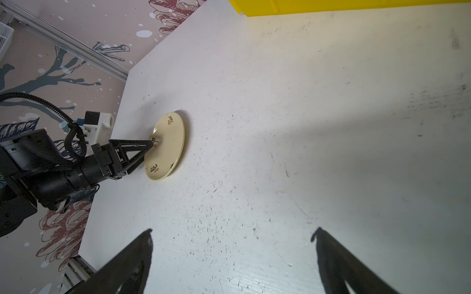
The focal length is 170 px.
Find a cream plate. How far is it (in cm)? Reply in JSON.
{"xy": [167, 135], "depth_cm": 40.9}
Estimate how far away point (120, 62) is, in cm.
74.4
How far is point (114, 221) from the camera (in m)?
0.459
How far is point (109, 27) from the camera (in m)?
0.598
